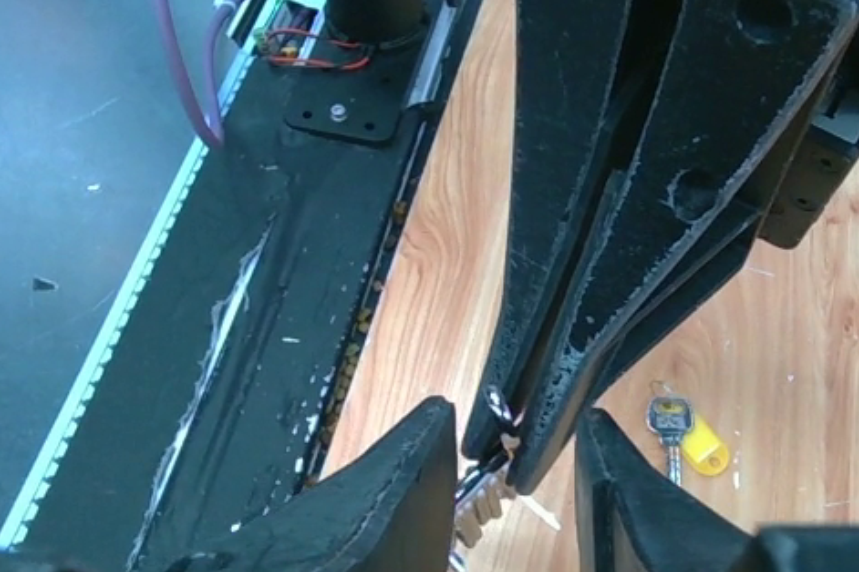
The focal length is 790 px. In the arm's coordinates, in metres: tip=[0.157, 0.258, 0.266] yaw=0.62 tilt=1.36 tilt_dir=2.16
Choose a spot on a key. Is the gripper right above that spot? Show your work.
Key: pixel (668, 405)
Spot straight below the gripper: (508, 444)
Error right in the picture ≈ 0.101 m
Error up in the picture ≈ 0.107 m
Picture right, in the arm's axes = (cos(yaw), sin(yaw)) = (cos(0.62), sin(0.62)) = (0.814, 0.581)
Picture up, in the arm's axes = (-sin(yaw), cos(yaw)) = (-0.581, 0.814)
Move = error right * picture right + error up * picture up = 0.101 * (0.814, 0.581) + 0.107 * (-0.581, 0.814) = (0.020, 0.146) m
New position = tip + move = (0.157, 0.258) + (0.020, 0.146) = (0.177, 0.404) m
Distance to move = sqrt(0.020^2 + 0.146^2) = 0.147 m
Lined up (within 0.02 m)? 0.147 >= 0.02, so no
